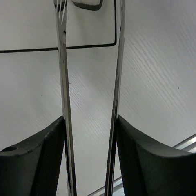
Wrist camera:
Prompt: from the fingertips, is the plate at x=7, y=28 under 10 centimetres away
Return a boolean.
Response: False

